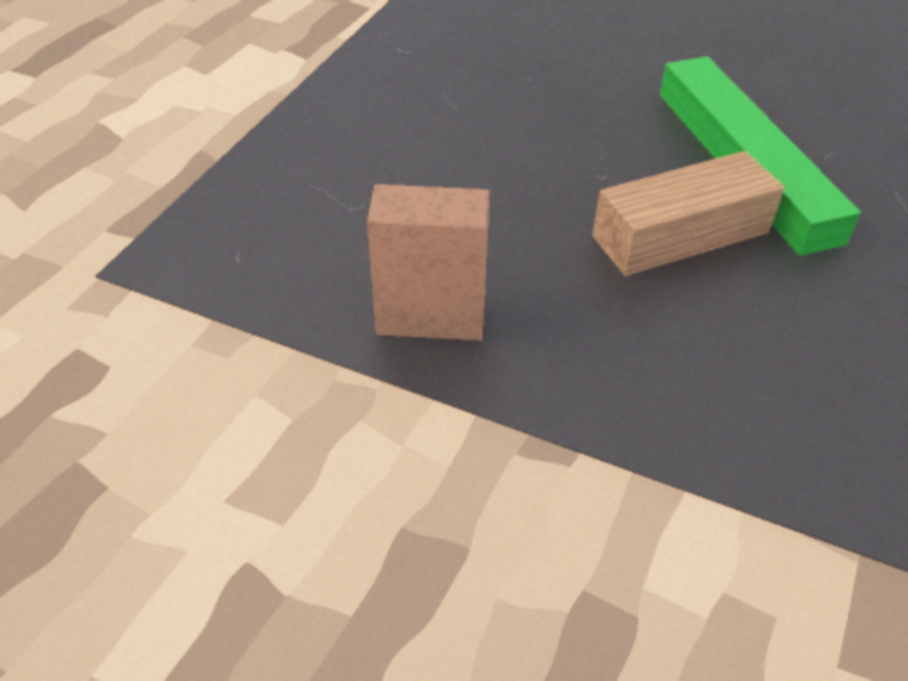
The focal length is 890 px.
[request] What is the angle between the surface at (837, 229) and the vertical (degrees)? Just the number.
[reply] 0
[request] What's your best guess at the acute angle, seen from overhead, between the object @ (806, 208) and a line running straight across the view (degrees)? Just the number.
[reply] 72
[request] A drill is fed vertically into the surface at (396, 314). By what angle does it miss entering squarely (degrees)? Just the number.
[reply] 90
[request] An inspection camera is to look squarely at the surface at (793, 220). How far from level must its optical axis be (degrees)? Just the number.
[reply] 1
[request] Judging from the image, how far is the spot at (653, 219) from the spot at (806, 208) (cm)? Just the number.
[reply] 6.6
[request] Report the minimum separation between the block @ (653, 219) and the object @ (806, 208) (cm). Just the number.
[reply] 0.4
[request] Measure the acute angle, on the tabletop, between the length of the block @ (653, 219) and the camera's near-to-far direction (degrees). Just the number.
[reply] 66
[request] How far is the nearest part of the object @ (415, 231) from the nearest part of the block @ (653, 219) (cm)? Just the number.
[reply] 5.8
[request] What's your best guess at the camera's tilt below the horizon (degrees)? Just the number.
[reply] 47
